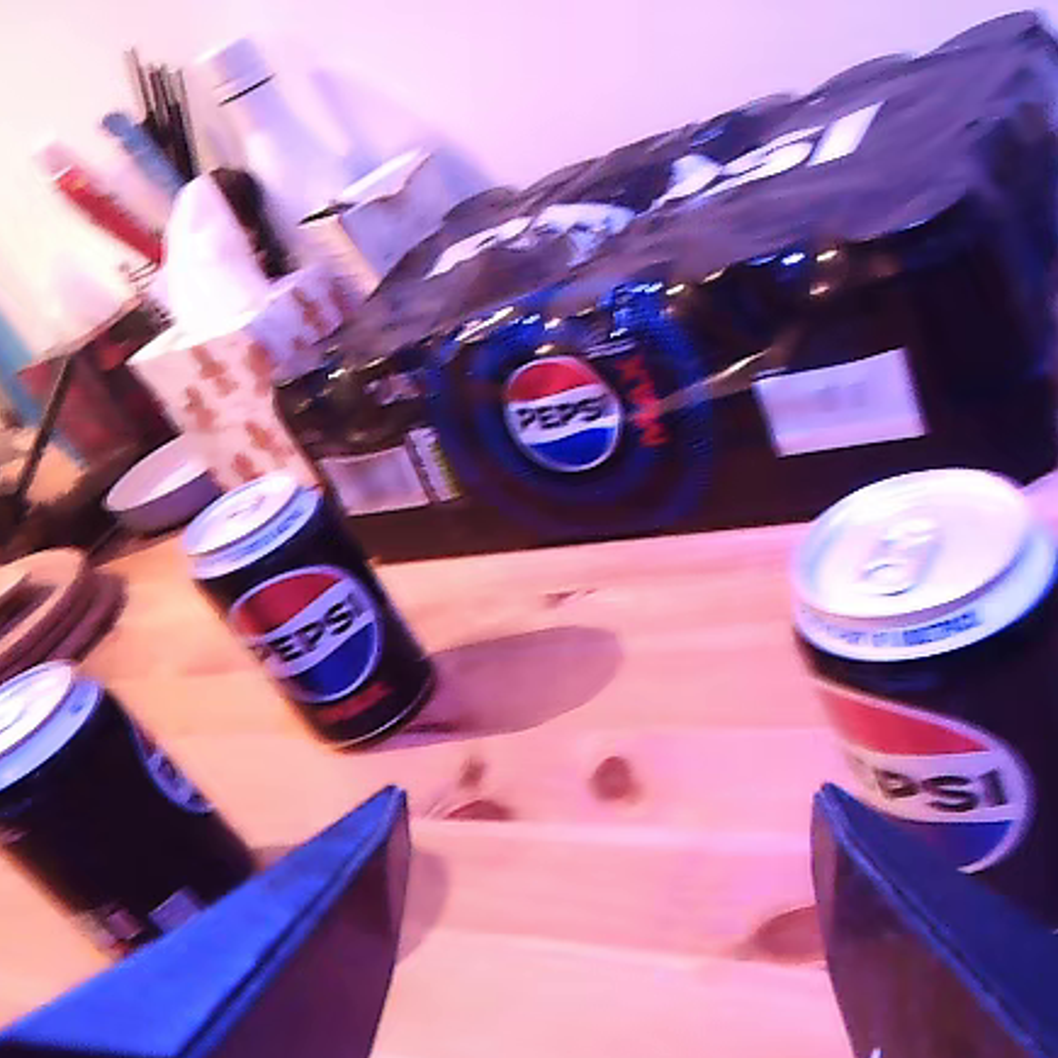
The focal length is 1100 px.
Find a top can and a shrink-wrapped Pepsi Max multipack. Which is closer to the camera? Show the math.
Top can: pixel (925, 560), depth ≈ 24.5 cm
Shrink-wrapped Pepsi Max multipack: pixel (789, 302), depth ≈ 42.6 cm
Compare the depths: 24.5 < 42.6
Closer to the camera: top can
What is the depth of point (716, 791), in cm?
38.0
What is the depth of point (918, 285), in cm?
40.1
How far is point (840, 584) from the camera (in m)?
0.252
